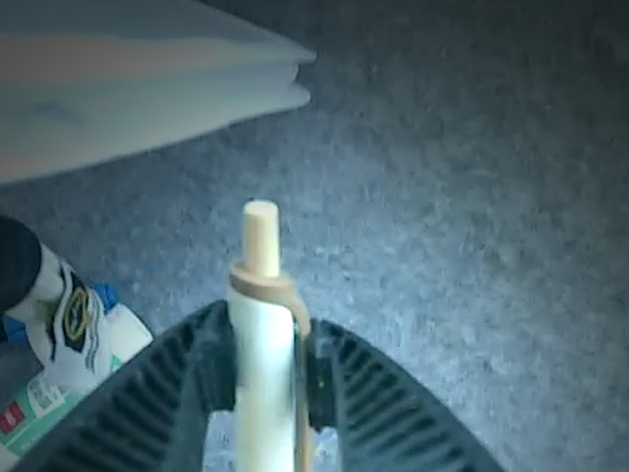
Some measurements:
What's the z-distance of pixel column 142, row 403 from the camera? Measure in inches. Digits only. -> 4.0
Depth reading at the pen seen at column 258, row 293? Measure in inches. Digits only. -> 4.8
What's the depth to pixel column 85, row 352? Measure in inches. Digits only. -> 9.0
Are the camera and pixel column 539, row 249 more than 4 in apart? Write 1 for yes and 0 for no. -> 1
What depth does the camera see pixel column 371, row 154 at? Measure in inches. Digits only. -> 10.9
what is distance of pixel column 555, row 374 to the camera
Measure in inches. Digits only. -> 10.6
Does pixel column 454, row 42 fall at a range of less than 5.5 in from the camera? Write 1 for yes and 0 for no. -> 0
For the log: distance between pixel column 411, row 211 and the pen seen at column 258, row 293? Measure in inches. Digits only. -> 6.4
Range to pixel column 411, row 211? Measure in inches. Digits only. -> 10.9
